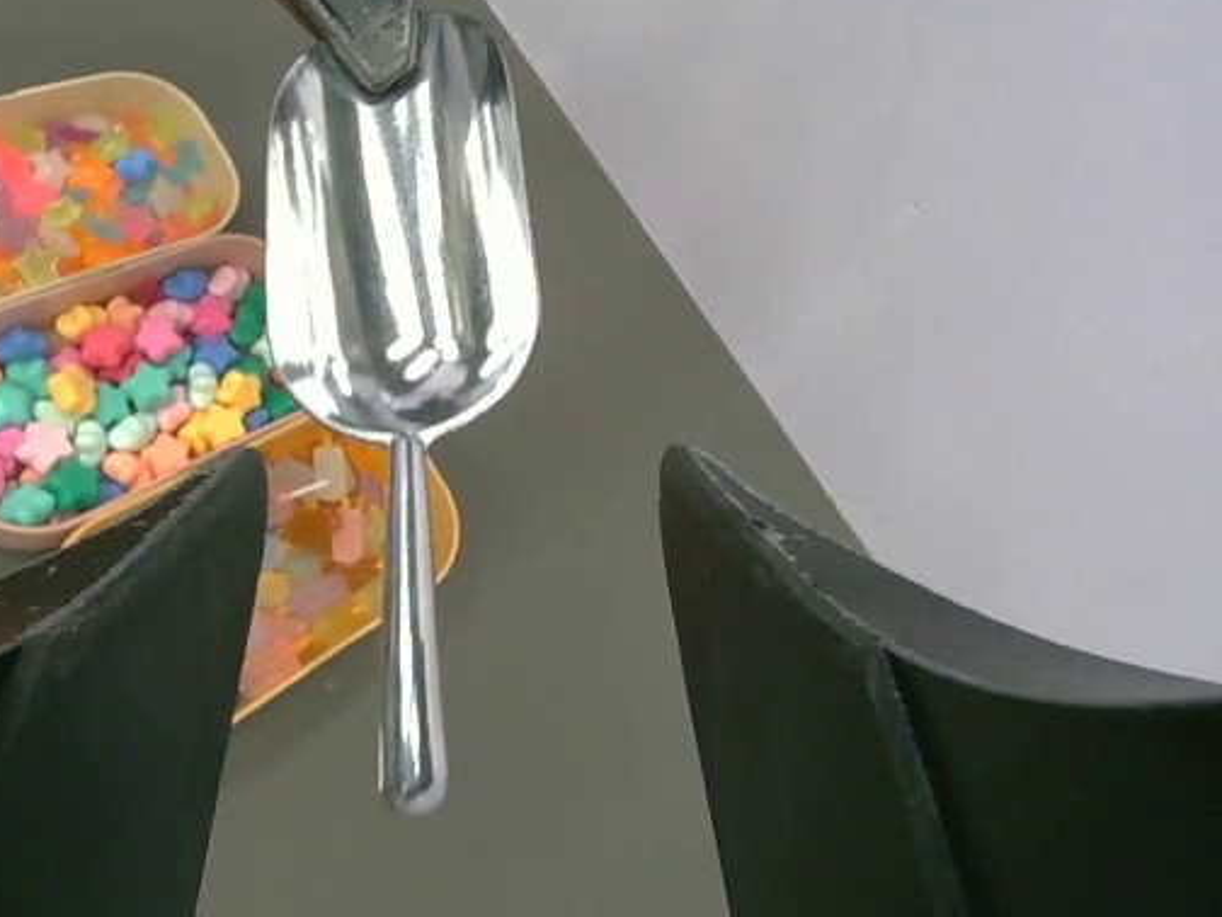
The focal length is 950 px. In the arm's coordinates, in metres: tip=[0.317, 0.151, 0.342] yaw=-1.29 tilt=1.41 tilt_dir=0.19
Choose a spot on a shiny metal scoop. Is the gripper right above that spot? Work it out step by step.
Shiny metal scoop: at (403, 299)
Where the gripper would land: (92, 723)
Offset right in the image: about 0.005 m
Offset up in the image: about 0.053 m
Image right, in the arm's axes = (cos(yaw), sin(yaw)) = (cos(-1.29), sin(-1.29)) = (0.277, -0.961)
Image up, in the arm's axes = (-sin(yaw), cos(yaw)) = (0.961, 0.277)
Move = offset right * image right + offset up * image up = 0.005 * (0.277, -0.961) + 0.053 * (0.961, 0.277) = (0.052, 0.010) m
Target = tip + move = (0.317, 0.151) + (0.052, 0.010) = (0.369, 0.161) m
Length of the move = sqrt(0.052^2 + 0.010^2) = 0.053 m
Lined up (within 0.02 m)? 0.053 >= 0.02, so no
